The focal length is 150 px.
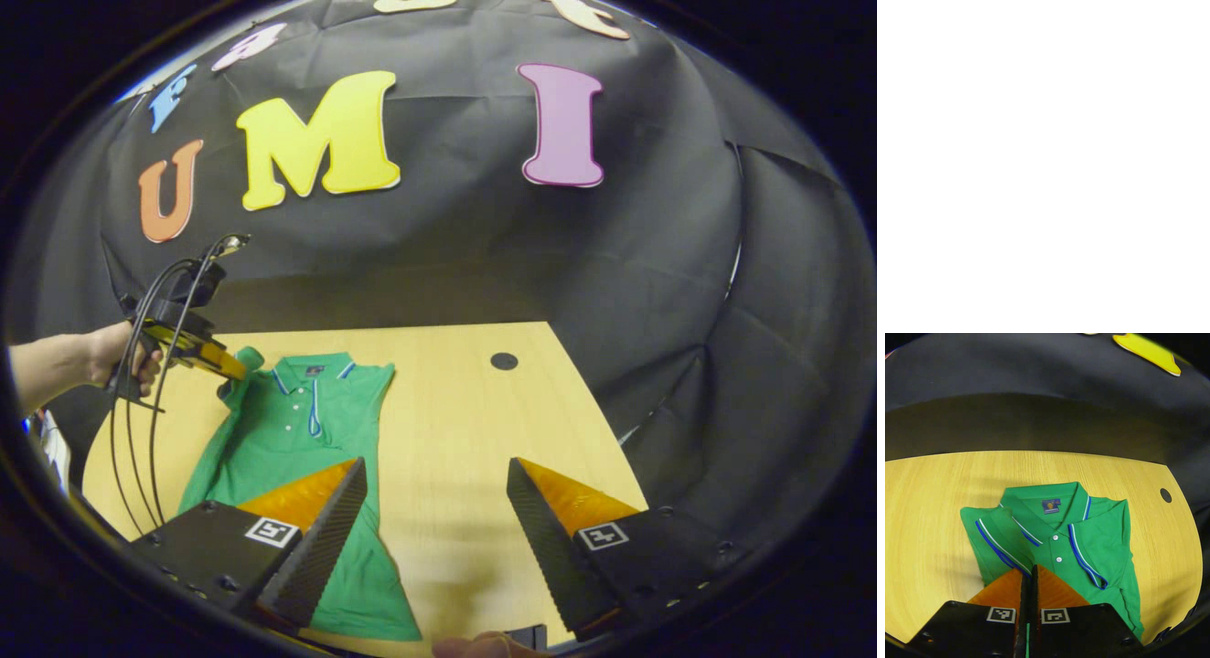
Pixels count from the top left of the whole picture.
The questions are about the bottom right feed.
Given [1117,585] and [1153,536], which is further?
[1153,536]

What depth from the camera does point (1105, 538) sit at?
0.765 ft

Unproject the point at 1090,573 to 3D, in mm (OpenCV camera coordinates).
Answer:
(72, 139, 191)

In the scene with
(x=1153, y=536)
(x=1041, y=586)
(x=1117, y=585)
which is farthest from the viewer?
(x=1153, y=536)

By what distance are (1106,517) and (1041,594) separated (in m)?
0.213

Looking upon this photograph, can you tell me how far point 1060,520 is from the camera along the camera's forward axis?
23.8 cm

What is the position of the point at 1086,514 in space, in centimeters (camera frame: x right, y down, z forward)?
(6.9, 3.7, 24.6)

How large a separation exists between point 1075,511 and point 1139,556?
0.187 m

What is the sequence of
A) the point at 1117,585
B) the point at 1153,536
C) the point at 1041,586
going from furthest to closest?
the point at 1153,536
the point at 1117,585
the point at 1041,586

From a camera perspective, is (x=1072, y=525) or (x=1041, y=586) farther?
(x=1072, y=525)

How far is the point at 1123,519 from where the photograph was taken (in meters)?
0.265

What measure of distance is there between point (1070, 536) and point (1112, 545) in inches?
3.48

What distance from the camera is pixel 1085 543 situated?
0.713ft

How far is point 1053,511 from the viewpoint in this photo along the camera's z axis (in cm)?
24.4

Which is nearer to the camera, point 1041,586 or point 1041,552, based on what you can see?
point 1041,586

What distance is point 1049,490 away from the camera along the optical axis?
10.17 inches

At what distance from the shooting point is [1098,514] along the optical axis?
0.839ft

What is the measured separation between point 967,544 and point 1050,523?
5.57 inches

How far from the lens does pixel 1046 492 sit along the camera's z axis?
0.256 m

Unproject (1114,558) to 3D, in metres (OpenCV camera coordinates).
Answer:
(0.122, 0.125, 0.215)

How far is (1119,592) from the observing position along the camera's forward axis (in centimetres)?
17.9

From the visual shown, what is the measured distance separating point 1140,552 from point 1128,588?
0.092m

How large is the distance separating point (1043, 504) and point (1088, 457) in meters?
0.191
